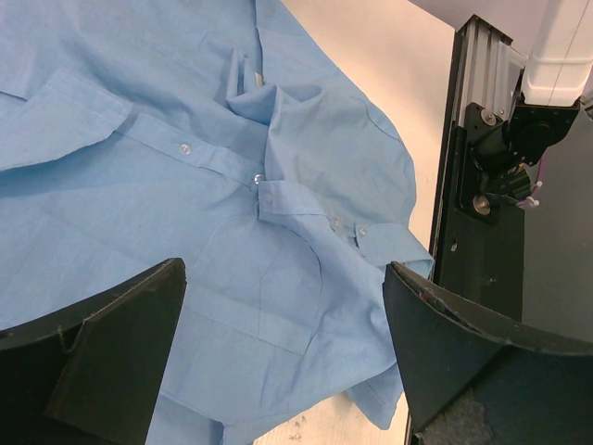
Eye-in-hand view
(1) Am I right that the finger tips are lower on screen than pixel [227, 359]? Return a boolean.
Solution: False
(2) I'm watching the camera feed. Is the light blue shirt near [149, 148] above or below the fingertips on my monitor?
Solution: Above
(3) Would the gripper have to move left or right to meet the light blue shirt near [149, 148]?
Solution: left
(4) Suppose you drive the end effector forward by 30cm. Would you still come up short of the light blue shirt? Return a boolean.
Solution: False
